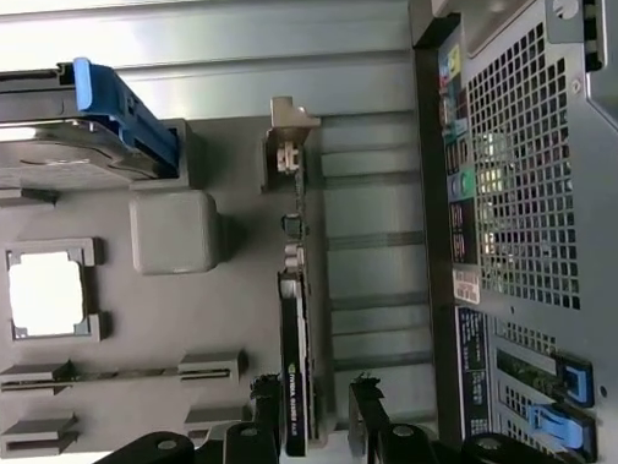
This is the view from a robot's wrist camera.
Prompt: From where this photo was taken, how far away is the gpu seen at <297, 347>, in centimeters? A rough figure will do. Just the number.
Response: 23

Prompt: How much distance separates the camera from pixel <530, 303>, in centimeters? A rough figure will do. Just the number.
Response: 21

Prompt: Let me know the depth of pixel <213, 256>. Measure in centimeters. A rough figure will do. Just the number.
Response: 17

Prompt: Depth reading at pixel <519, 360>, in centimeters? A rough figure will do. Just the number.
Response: 27

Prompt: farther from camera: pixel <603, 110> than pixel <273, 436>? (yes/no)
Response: Yes.

